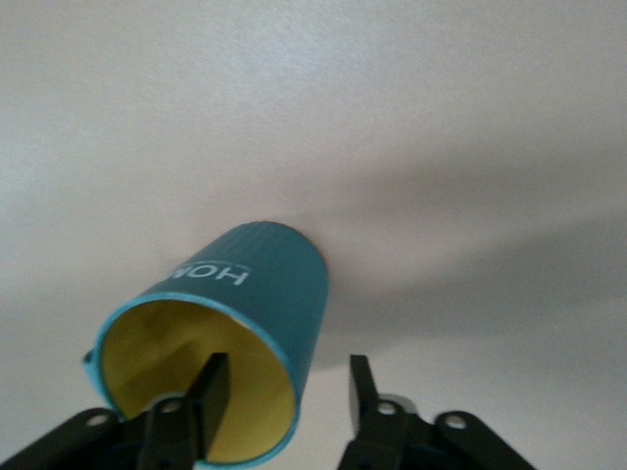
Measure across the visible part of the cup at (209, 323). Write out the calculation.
Physical size ≈ 6.7 cm
Opposite edges: (152, 288), (305, 383)
Size in pixels = √((305 - 152)² + (383 - 288)²) = 180 px
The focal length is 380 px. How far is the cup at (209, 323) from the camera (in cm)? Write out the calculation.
Distance from the camera = focal length × physical size / size in pixels = 380 × 6.7 / 180 = 14.1 cm
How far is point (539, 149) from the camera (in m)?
0.180
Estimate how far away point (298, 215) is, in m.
0.212
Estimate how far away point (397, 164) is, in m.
0.194
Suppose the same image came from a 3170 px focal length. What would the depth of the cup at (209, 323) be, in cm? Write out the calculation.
Distance from the camera = focal length × physical size / size in pixels = 3170 × 6.7 / 180 = 118.0 cm
